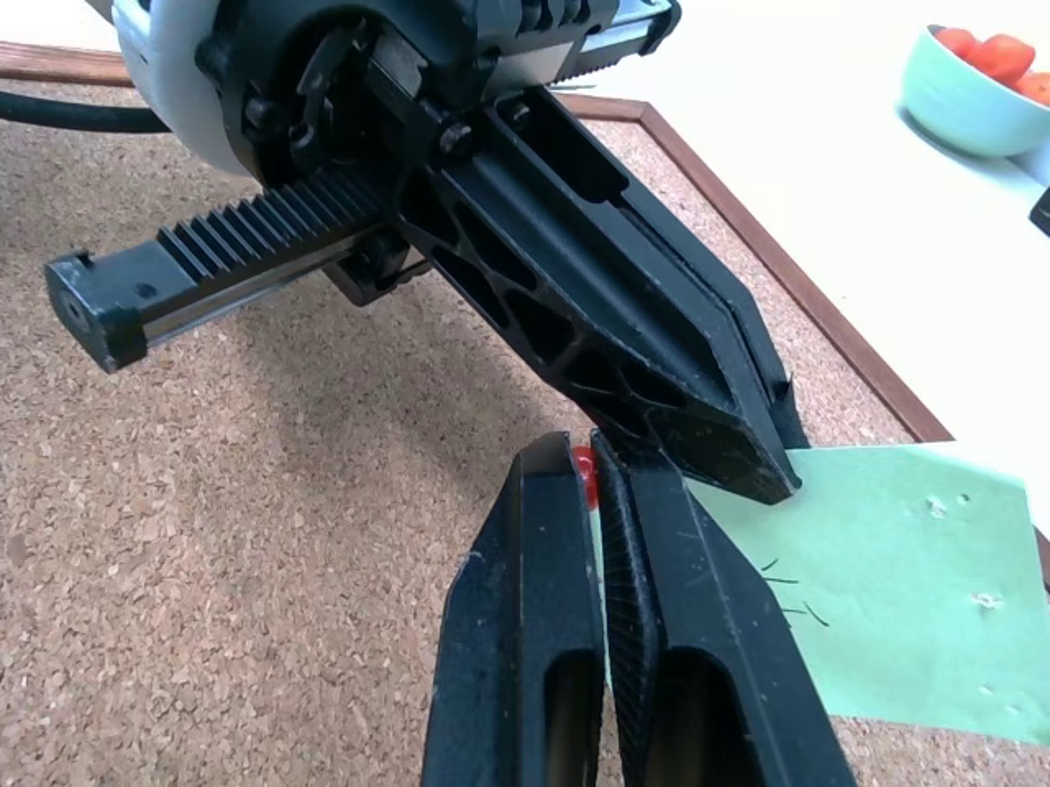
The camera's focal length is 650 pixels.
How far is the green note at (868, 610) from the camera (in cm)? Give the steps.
Physical size: about 4.2 cm
Edge pixels: (868, 448), (868, 718)
Apparent size = 718 - 448 = 270 px
Distance = focal length * physical size / apparent size = 650 * 4.2 / 270 = 10.1 cm
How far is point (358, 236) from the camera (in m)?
0.114
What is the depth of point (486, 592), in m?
0.068
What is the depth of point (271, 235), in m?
0.101
